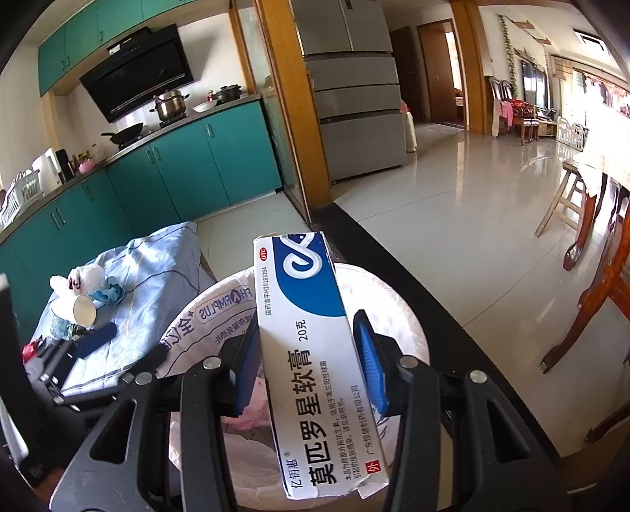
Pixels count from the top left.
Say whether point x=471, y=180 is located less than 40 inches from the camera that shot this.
no
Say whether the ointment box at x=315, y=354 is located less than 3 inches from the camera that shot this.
no
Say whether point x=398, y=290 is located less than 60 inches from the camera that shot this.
yes
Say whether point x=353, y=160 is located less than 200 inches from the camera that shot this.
yes
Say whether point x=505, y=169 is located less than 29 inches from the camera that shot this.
no
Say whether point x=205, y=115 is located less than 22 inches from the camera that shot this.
no
